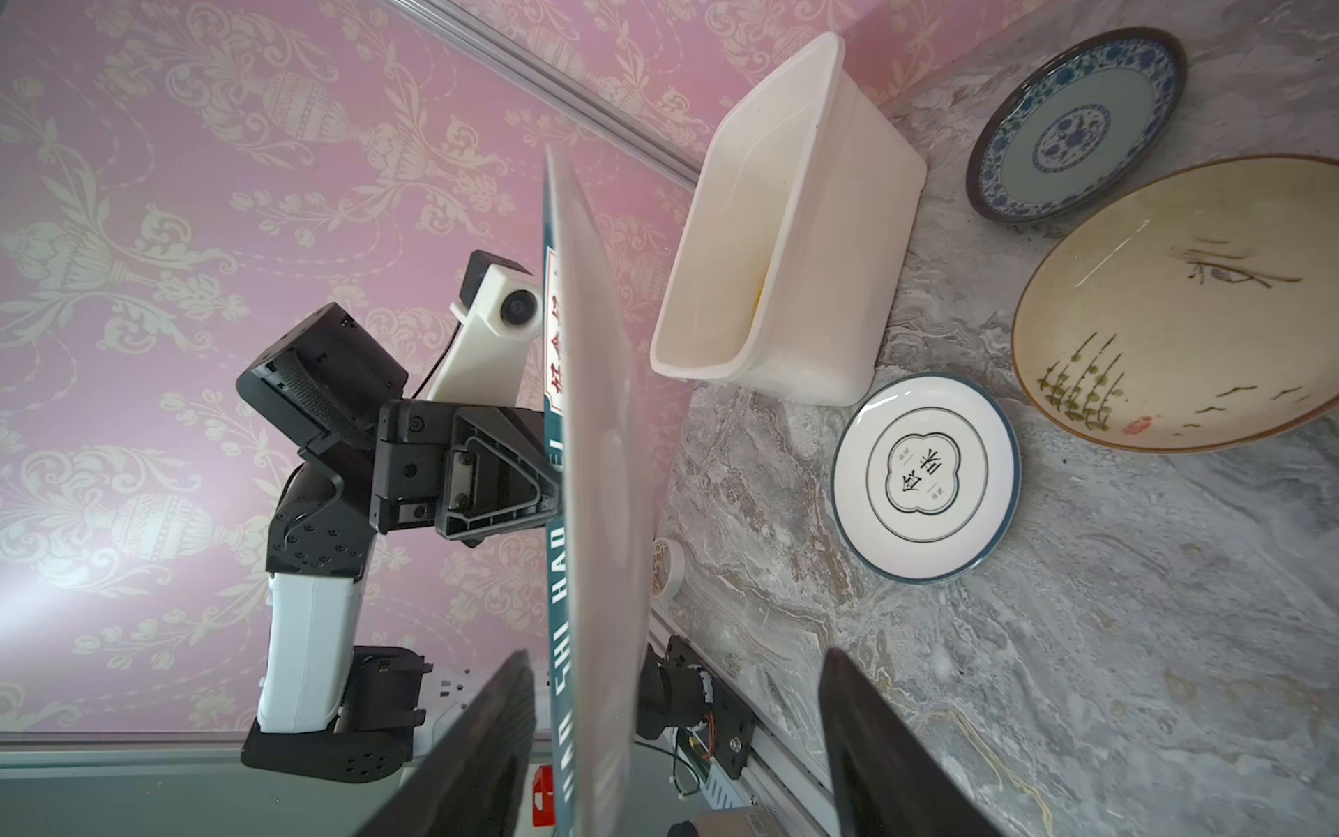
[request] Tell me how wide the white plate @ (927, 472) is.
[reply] 17.3 cm
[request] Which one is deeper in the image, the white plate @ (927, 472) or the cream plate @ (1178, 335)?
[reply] The white plate
